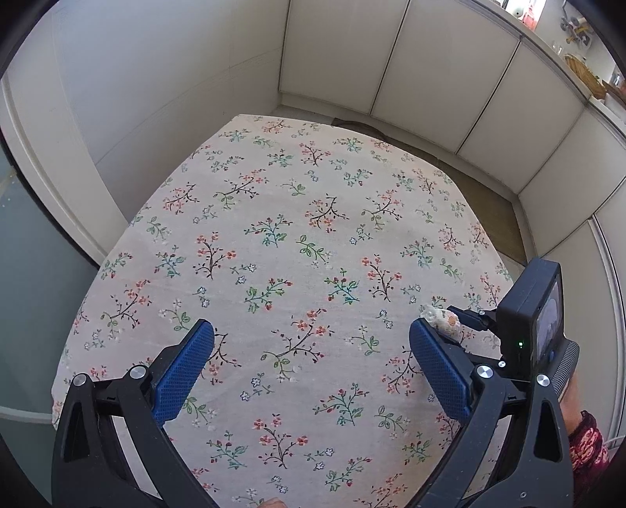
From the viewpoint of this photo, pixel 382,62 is 62.4 centimeters away.
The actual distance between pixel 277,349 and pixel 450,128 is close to 98.0 centimeters.
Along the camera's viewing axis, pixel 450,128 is 74.6 centimeters out.
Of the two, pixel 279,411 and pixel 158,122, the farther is pixel 158,122.
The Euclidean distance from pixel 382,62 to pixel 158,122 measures 74.5 centimeters.
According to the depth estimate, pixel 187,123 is 45.6 centimeters from the camera.
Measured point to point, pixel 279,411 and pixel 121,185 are 45.8 centimeters apart.
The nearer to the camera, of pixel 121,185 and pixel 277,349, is pixel 277,349.
